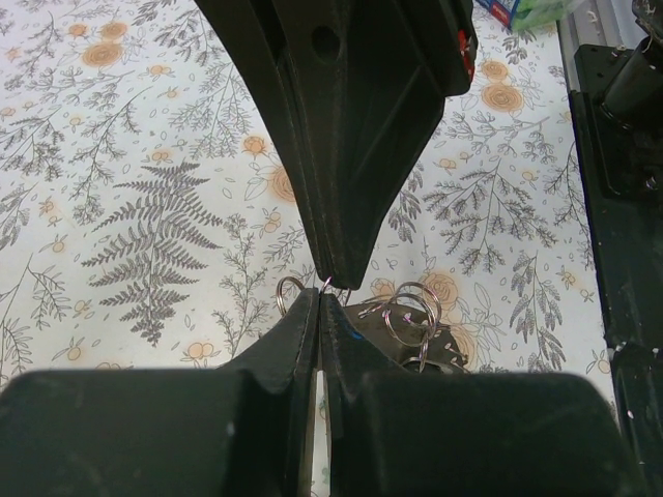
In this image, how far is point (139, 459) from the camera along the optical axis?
0.029 metres

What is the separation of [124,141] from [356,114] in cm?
30.2

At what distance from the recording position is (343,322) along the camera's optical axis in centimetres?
10.9

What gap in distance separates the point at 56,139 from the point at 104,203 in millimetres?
93

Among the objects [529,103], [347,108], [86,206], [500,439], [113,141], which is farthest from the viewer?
[529,103]

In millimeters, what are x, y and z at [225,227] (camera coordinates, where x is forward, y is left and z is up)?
(313, 75, 19)

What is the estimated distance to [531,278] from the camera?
11.56 inches

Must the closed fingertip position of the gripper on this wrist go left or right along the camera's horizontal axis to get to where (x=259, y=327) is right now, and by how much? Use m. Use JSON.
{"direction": "left", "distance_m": 0.042}

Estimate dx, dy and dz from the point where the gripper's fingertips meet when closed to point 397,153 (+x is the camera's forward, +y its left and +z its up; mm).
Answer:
(-4, -28, 53)

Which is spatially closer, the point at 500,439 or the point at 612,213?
the point at 500,439

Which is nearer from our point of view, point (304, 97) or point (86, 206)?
point (304, 97)

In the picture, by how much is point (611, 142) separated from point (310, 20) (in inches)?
14.16

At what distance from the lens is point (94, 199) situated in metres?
0.324

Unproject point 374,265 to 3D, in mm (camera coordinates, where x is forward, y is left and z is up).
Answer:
(298, -37, -10)

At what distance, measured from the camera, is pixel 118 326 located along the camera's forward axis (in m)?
0.273

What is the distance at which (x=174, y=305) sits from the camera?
0.281m

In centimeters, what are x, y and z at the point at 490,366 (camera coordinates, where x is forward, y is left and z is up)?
(26.2, -10.9, -7.4)

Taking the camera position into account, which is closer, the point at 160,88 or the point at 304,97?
the point at 304,97

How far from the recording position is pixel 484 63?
41.3 centimetres

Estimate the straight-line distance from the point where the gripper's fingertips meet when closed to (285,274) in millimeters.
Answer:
146

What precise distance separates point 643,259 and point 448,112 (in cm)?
20.0

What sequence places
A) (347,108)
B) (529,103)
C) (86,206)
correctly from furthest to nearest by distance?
(529,103) > (86,206) > (347,108)

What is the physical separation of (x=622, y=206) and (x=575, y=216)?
0.146 feet

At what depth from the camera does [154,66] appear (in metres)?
0.405

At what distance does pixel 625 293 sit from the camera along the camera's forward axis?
28.9 cm

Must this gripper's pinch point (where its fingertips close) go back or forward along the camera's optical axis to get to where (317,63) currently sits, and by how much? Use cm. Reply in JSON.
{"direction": "back", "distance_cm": 3.9}

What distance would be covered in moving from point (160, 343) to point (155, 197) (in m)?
0.123
